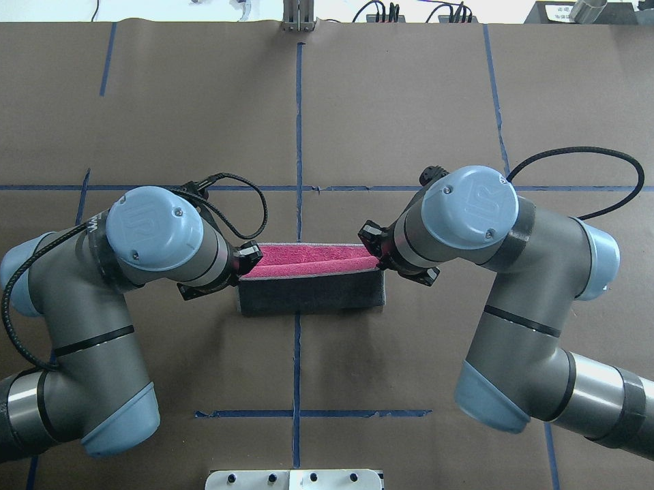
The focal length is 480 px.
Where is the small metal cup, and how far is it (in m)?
(584, 11), 1.080 m
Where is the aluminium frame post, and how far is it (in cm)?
(297, 15), 99.2 cm
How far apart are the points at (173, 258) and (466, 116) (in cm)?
73.4
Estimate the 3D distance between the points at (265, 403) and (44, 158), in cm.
62.5
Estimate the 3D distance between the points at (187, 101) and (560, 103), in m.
0.76
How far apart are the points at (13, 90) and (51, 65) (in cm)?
9.2
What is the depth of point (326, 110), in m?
0.96
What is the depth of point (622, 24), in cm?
104.6
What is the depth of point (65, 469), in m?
0.72
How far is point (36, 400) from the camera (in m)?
0.44
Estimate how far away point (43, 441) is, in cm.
44.4
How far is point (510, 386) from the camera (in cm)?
45.1
